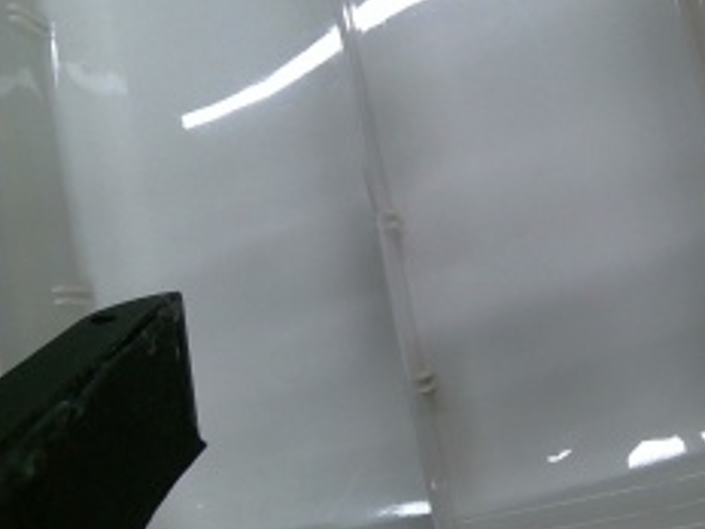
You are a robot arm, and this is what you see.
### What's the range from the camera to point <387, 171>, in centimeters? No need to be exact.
17 cm

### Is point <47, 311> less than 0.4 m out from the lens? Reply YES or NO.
YES

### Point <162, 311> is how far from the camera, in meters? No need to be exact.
0.09 m

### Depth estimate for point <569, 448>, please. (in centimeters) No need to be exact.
15 cm

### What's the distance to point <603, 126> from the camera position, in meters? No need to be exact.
0.16 m

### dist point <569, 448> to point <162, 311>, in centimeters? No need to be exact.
10 cm

